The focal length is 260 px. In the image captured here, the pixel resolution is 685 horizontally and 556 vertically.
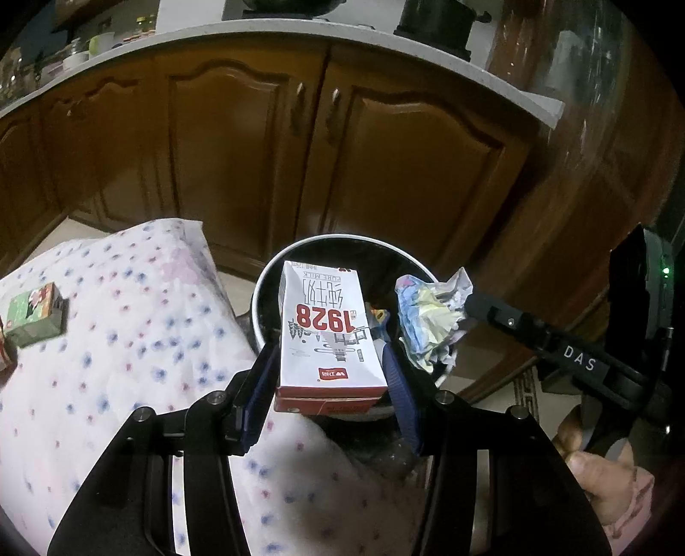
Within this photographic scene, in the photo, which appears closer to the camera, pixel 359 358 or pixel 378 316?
pixel 359 358

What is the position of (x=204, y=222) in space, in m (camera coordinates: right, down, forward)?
(-0.376, -0.176, 0.713)

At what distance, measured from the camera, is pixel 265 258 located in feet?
2.523

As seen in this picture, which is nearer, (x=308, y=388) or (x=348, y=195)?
(x=308, y=388)

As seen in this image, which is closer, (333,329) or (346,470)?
(333,329)

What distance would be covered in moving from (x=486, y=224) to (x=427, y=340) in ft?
1.680

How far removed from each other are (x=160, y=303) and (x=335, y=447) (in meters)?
0.205

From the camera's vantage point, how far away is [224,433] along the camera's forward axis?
0.064 metres

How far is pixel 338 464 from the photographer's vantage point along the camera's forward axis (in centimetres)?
16.2

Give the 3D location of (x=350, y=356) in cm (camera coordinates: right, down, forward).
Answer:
(0.9, 3.4, 11.5)

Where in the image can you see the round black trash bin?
[273, 278]

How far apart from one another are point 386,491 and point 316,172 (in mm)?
571

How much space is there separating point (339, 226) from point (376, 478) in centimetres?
55.9

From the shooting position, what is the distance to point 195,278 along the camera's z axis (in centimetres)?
25.3

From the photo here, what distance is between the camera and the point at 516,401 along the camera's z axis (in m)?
0.727

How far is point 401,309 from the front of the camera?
189 mm

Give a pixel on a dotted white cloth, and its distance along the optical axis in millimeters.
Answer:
(128, 341), 183 millimeters

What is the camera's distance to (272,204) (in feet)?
2.063

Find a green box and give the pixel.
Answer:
(32, 314)

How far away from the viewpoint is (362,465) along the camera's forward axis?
17.3cm
